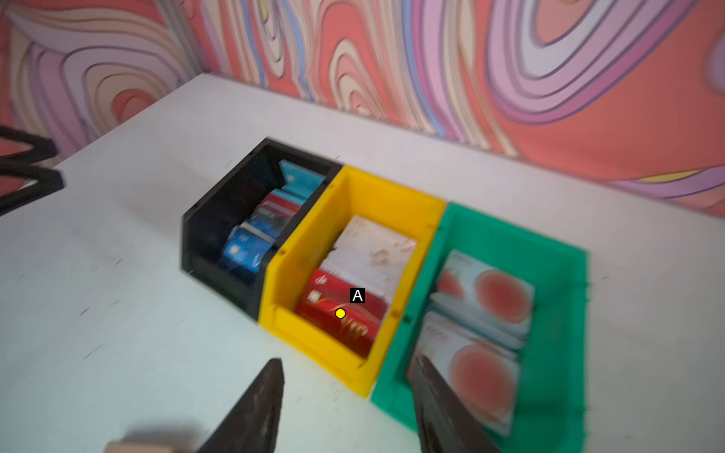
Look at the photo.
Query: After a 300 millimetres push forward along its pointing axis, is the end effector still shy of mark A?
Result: No.
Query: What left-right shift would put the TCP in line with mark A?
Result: Left 5 millimetres.
